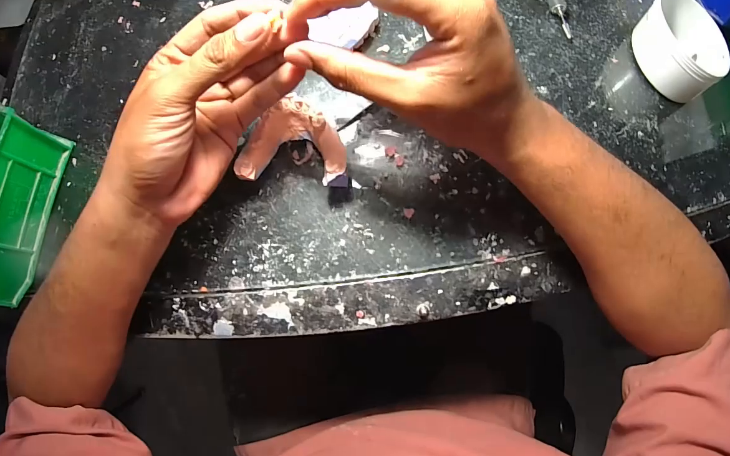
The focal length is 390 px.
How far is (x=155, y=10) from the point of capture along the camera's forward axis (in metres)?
0.30

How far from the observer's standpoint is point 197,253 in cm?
26.1

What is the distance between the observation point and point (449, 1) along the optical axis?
5.31 inches

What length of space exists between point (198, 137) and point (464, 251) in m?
0.18

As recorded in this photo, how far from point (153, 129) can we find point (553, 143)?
208mm

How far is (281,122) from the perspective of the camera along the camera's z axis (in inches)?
9.88

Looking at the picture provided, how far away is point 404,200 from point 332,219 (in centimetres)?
5.0

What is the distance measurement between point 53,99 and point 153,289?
0.813ft

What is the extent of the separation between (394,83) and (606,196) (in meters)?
0.13

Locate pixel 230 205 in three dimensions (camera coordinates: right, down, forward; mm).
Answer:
(-98, -15, 266)

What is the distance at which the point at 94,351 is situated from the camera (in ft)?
0.68

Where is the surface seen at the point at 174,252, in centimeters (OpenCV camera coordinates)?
(-14.2, 2.1, 26.3)

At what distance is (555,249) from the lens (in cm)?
25.2

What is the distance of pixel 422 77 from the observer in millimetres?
163

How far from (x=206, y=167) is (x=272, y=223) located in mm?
68

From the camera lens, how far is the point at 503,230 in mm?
256

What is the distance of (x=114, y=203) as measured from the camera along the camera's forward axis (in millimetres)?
175

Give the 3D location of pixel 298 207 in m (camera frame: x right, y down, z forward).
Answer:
(-0.046, -0.014, 0.263)
